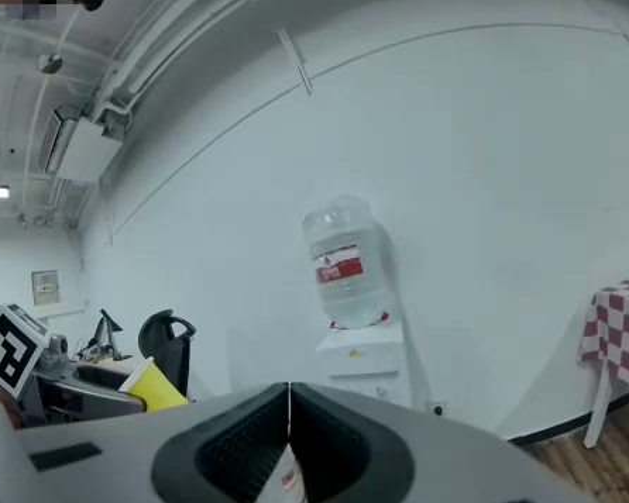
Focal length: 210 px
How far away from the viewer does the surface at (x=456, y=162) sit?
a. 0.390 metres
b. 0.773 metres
b
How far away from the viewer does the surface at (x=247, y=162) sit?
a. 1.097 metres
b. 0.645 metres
a
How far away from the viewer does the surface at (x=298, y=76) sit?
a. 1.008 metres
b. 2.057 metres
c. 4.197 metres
a
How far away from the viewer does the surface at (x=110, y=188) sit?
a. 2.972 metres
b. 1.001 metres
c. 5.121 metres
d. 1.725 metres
d
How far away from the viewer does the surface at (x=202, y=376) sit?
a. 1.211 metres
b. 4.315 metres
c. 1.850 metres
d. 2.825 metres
a
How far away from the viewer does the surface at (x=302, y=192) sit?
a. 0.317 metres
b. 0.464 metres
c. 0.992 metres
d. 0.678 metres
c
